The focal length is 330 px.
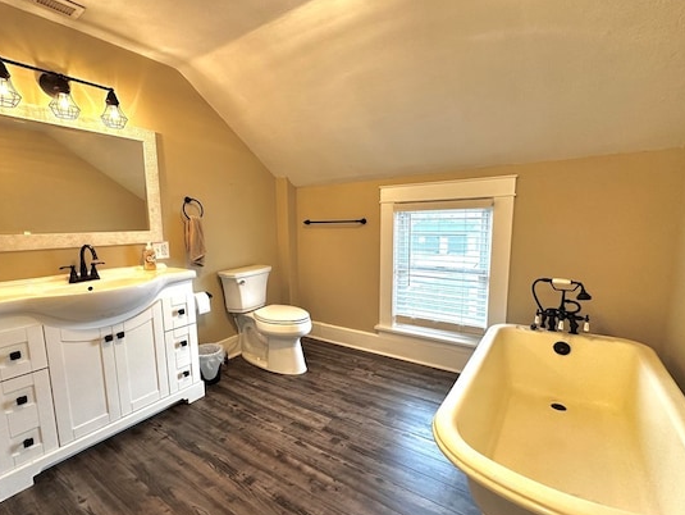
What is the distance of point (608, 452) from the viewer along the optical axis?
162cm

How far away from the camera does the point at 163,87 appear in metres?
2.32

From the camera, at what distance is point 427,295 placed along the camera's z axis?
9.41 feet

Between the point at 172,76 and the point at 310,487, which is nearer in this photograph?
the point at 310,487

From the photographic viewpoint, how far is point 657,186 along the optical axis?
205 cm

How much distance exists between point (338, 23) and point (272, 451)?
2.33 metres

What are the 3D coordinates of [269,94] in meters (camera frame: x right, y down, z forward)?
(-0.54, -1.19, 2.38)

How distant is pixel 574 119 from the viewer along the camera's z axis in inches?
78.5

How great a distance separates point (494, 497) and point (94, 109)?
9.26ft

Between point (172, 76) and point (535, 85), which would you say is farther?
point (172, 76)

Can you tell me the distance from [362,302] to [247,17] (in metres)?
2.34

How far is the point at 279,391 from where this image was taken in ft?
7.74

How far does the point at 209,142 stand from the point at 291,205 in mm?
1000

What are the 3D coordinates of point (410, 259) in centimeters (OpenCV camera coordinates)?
(58, 2, 291)

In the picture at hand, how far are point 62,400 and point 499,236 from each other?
9.43 feet

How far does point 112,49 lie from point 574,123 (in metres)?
2.87

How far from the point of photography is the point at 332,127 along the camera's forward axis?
8.31 feet

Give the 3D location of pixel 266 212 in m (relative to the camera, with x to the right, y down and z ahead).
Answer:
(-0.78, -0.45, 3.27)

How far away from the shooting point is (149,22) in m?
1.82

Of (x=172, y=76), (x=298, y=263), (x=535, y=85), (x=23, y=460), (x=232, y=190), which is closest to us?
(x=23, y=460)

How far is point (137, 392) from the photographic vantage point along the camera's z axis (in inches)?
73.4

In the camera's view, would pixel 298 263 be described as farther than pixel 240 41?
Yes

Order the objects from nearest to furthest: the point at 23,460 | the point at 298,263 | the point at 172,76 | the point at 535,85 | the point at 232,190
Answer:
the point at 23,460 → the point at 535,85 → the point at 172,76 → the point at 232,190 → the point at 298,263
